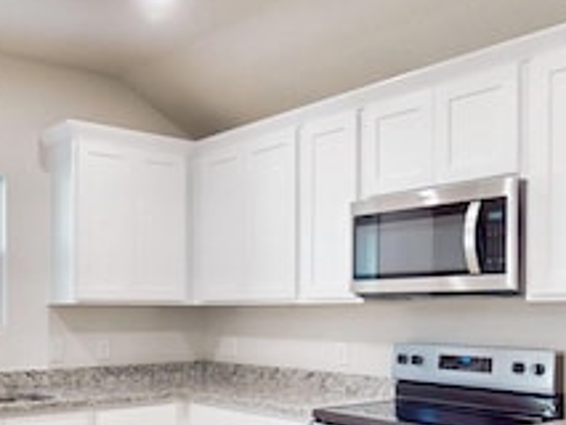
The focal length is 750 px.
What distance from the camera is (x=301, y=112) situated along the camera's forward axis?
3.73 meters

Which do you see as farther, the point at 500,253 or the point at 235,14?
the point at 235,14

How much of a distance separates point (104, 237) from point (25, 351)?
30.0 inches

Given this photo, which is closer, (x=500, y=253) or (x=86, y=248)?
(x=500, y=253)

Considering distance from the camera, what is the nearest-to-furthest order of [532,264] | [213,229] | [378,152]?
[532,264]
[378,152]
[213,229]

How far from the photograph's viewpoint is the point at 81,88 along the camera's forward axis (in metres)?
4.31

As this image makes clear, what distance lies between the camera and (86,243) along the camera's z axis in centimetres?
390

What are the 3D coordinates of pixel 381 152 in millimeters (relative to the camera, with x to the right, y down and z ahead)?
(402, -241, 3388)

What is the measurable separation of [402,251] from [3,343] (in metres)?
2.12

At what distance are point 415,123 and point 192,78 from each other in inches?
59.2

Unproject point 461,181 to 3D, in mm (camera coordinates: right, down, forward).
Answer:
(667, -101, 3073)

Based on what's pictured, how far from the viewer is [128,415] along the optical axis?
3.61 metres

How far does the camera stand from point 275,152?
153 inches

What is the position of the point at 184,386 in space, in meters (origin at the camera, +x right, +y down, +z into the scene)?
(-0.57, 1.01, 4.21)

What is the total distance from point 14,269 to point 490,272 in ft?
7.93

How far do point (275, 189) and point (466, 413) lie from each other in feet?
4.73

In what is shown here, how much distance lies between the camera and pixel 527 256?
287cm

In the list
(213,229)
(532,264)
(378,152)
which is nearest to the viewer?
(532,264)

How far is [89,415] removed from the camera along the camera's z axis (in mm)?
3469

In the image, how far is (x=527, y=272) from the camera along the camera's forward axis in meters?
2.86

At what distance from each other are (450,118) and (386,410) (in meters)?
1.19

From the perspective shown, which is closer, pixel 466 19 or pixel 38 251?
pixel 466 19

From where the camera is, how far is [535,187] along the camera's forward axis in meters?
2.87
